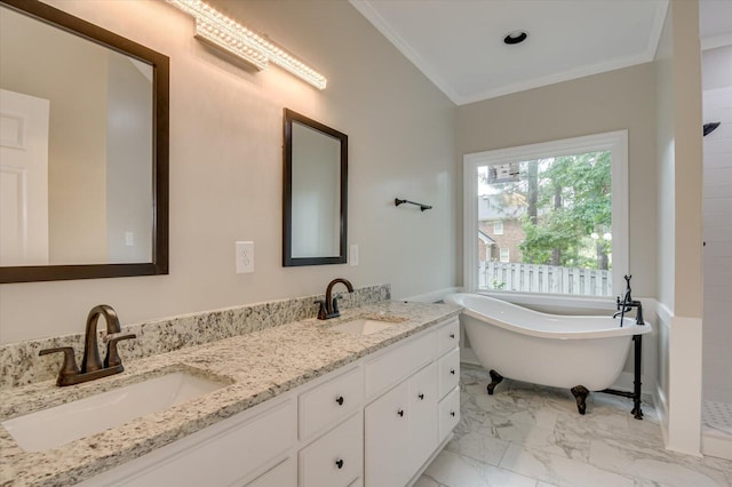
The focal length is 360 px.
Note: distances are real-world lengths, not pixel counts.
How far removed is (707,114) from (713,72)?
329 mm

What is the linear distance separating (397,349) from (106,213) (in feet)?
3.75

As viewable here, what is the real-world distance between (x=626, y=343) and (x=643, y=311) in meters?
0.63

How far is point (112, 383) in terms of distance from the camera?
0.92m

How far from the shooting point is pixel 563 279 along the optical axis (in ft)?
10.7

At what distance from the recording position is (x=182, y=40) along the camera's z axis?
1.27m

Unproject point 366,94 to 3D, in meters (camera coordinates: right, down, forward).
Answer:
(0.00, -0.96, 2.30)

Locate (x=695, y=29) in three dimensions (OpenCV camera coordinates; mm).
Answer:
(1845, -1199, 2000)

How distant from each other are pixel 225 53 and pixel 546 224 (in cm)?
301

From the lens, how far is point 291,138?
1696 millimetres

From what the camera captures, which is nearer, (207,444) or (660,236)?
(207,444)

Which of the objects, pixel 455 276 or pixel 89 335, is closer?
pixel 89 335

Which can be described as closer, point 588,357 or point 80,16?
point 80,16

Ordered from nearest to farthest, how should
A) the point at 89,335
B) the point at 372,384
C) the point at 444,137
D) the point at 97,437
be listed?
the point at 97,437, the point at 89,335, the point at 372,384, the point at 444,137

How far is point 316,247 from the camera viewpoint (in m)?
1.87

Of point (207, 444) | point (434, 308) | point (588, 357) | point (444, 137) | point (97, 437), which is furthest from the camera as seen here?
point (444, 137)

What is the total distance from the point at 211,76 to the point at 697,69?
8.36 feet

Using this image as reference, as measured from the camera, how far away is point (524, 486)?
1755 mm

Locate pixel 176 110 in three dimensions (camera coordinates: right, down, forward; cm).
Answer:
(-66, -47, 125)

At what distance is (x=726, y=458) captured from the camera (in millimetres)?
1982

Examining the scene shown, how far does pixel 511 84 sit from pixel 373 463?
3.36 meters

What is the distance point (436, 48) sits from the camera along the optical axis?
2766 millimetres

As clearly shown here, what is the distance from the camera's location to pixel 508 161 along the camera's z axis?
11.5 ft
